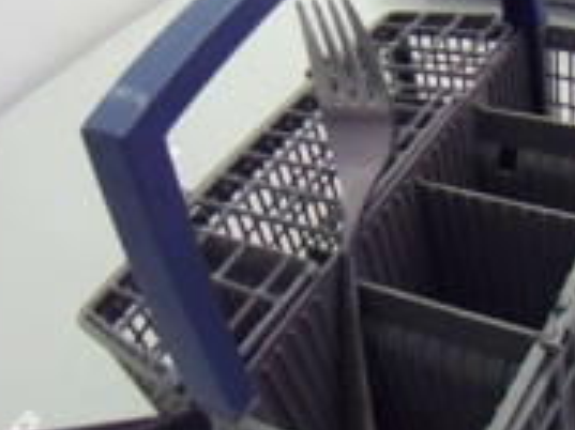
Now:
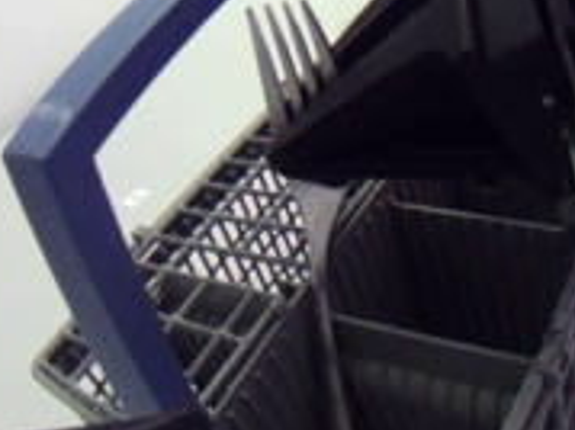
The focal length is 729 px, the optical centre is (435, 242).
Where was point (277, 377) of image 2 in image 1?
[307, 335]
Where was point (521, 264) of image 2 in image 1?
[533, 245]
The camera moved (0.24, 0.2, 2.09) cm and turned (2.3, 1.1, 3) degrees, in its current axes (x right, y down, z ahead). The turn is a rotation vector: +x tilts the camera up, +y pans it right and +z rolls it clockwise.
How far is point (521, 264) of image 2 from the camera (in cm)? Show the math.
In image 1: (533, 245)
Lens distortion: small
Corrected for the turn = (533, 245) rotated by (-2.3, -1.1, -3) degrees = (520, 269)
Disparity in y = 269 − 264 = 5 px, too small to triangulate
Depth by eye ≈ 23.5 cm
